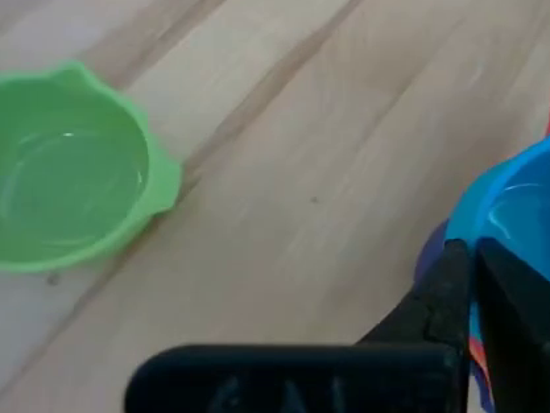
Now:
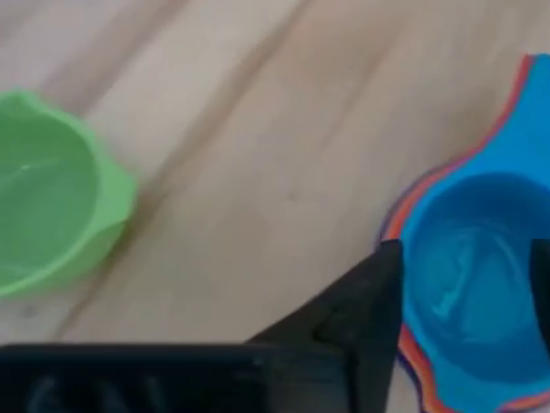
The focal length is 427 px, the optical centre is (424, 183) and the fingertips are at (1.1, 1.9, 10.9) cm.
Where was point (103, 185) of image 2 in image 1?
[150, 169]
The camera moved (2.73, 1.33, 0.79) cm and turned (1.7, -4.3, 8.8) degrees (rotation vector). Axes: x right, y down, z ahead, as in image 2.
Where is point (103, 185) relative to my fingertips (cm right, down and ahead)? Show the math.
Match in image 1: (150, 169)
Lens distortion: small
Corrected for the turn = (150, 169) rotated by (-1.7, 4.3, -8.8) degrees = (195, 220)
Disparity in x = 195 - 103 = 92 px
Pixels from centre = 195 - 424 = -229 px
Depth = (focal length · move right - pixels from centre · move ahead) / disparity = (427 · 2.73 - (-229) · 0.79) / 92 = (1165.71 - (-180.91)) / 92 = 1346.62 / 92 = 14.6 cm
Right of the camera ≈ -11.1 cm
Down from the camera ≈ 0.0 cm
Offset = (right, down, depth) - fingertips = (-11.1, 0.0, 14.6) - (1.1, 1.9, 10.9) = (-12.2, -1.9, 3.7) cm
Would closing now pinch that exact spot? no
